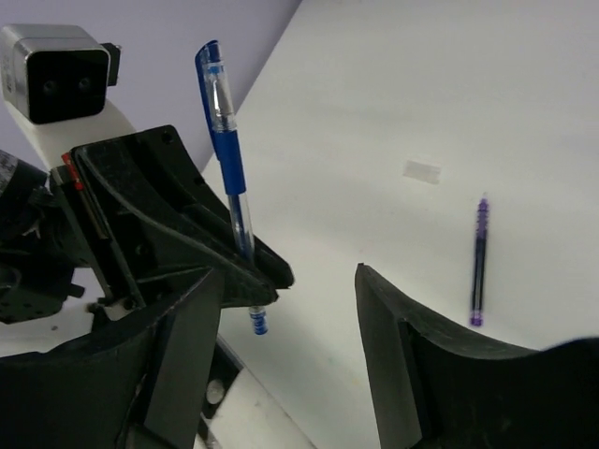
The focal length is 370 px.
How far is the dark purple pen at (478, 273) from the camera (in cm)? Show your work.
True span ≈ 11.6 cm
Edge pixels: (476, 326), (483, 198)
Apparent span = √((483 − 476)² + (326 − 198)²) = 128 px
Distance = focal length × true span / apparent span = 370 × 11.6 / 128 = 33.5 cm
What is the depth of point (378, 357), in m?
0.10
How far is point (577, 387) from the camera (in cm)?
3.4
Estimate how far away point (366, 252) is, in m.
0.40
